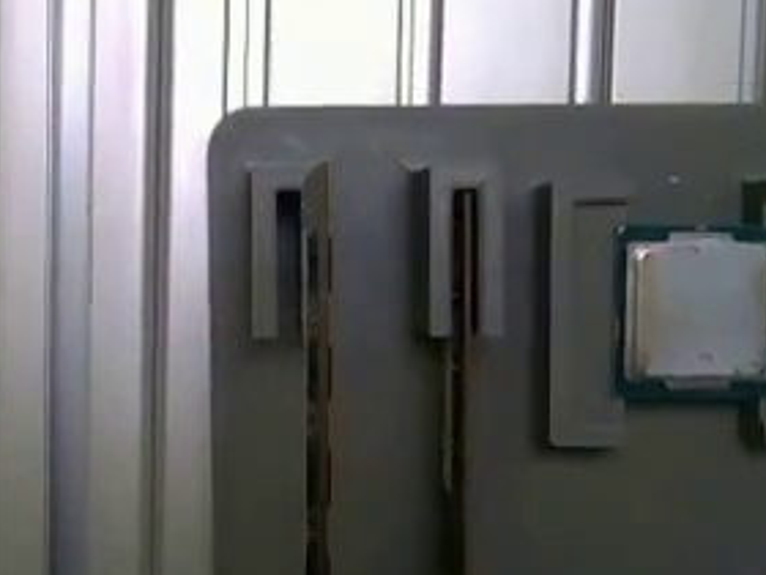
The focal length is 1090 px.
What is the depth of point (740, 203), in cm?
23.7
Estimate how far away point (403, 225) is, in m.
0.238
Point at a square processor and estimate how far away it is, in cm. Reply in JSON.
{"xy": [701, 329], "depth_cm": 22.9}
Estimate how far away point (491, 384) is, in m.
0.240
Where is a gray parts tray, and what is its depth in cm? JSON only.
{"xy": [688, 570], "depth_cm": 24.5}
